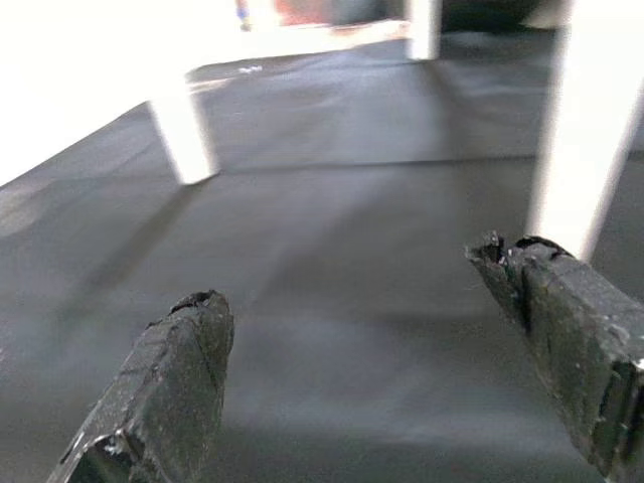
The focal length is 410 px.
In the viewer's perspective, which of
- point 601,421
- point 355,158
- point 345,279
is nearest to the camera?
point 601,421

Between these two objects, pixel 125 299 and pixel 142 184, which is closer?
pixel 125 299

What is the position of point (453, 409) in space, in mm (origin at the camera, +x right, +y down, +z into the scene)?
(58, 78, 185)

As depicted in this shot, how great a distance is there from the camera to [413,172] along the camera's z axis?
14.24 inches

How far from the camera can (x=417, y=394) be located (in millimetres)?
193

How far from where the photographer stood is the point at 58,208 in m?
0.39

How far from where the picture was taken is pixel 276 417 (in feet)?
0.63

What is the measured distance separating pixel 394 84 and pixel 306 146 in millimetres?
208

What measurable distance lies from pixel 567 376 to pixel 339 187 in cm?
29.3

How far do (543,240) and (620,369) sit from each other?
0.111ft

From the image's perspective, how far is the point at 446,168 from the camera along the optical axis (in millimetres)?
359

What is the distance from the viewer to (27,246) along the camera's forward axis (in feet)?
1.13

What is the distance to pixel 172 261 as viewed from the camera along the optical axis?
30.1 cm

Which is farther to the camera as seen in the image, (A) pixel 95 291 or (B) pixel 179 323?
(A) pixel 95 291

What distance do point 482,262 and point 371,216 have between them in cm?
21.8

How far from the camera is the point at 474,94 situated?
0.49 metres

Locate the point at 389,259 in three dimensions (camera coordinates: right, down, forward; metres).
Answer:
(0.043, 0.014, 0.272)

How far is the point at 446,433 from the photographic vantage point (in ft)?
0.58

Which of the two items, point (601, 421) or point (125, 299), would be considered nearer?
point (601, 421)

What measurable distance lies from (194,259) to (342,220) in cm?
11.4

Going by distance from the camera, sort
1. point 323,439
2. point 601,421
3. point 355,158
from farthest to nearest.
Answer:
point 355,158, point 323,439, point 601,421

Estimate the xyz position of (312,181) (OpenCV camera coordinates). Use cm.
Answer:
(-1.2, -5.1, 37.1)
